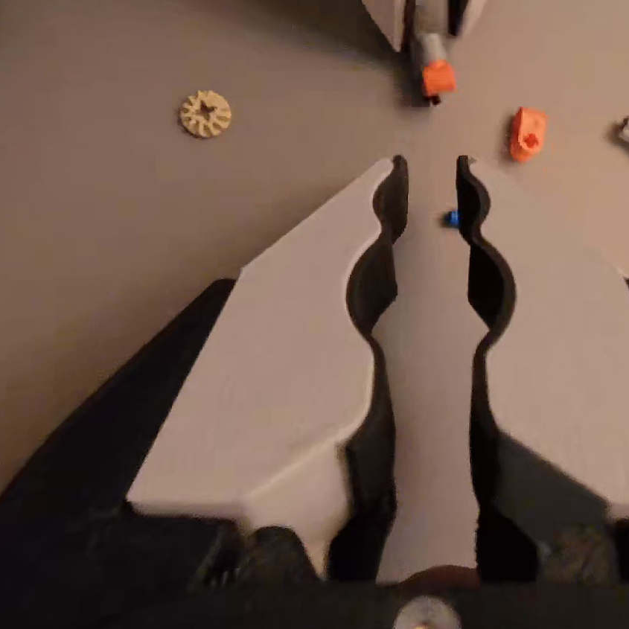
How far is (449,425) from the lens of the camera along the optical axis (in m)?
0.164

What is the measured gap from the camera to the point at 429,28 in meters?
0.169

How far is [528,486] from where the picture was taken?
70mm

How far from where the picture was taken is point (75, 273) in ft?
0.533

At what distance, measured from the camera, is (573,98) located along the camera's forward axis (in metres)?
0.169

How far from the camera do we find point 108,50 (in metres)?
0.165

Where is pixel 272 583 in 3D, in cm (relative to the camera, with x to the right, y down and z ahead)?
(-0.3, 2.4, 6.2)

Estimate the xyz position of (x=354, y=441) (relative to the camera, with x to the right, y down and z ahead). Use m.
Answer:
(0.006, 0.014, 0.073)

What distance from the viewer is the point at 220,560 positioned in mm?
67

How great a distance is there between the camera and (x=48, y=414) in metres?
0.161

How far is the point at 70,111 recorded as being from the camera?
6.45 inches
